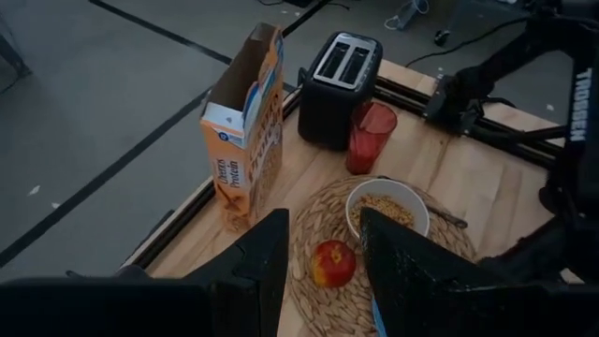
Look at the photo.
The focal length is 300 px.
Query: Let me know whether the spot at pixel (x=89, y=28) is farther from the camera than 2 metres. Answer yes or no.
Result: yes
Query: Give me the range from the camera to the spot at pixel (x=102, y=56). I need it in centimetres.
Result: approximately 232.9 centimetres
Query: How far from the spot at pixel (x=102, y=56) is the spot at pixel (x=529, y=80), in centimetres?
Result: approximately 333.9 centimetres
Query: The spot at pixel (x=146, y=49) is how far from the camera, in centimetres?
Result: approximately 241.9 centimetres
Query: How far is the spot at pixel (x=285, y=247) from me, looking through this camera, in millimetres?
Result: approximately 95 millimetres
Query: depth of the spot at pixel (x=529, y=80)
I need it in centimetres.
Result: approximately 235.2 centimetres
